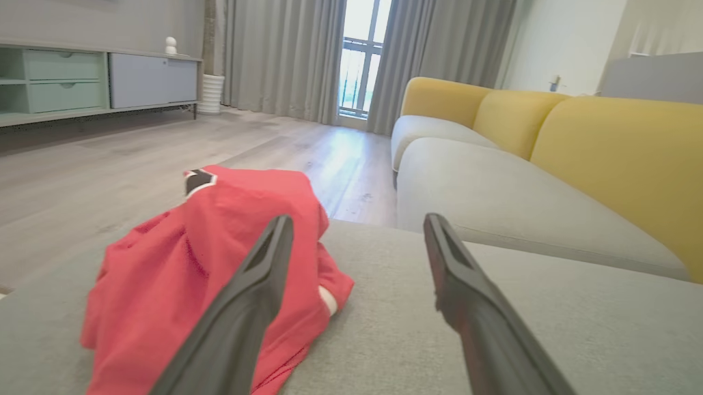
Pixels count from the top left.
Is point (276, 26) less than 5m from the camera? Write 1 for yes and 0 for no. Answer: 1
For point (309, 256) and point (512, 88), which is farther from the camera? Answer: point (512, 88)
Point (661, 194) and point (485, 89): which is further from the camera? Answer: point (485, 89)
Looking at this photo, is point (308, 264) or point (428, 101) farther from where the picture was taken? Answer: point (428, 101)
